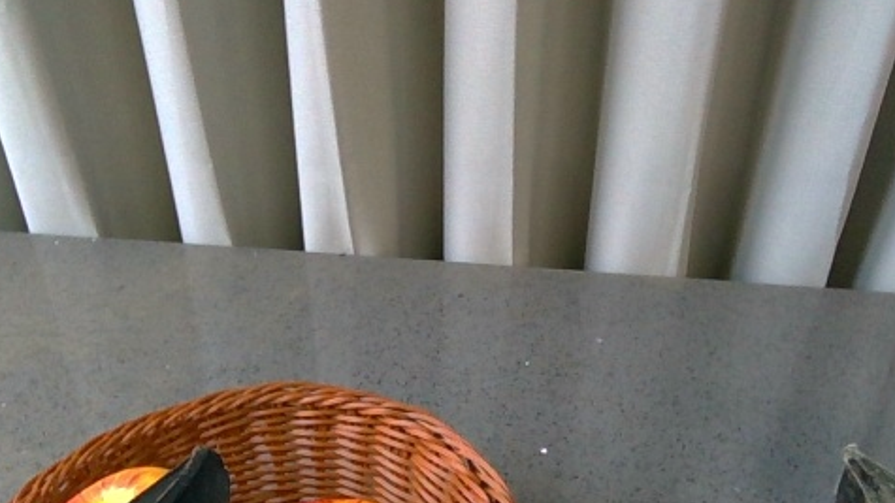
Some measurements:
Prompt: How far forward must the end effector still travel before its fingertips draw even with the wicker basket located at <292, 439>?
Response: 9.5 inches

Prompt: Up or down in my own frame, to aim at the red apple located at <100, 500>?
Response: down

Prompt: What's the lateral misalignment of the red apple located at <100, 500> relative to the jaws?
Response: left by 6.5 inches

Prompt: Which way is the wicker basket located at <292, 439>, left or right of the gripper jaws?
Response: left

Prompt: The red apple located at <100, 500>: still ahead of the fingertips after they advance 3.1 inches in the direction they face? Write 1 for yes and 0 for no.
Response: 1

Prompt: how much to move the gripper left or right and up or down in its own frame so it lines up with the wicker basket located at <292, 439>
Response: left by 3.8 inches and down by 7.5 inches

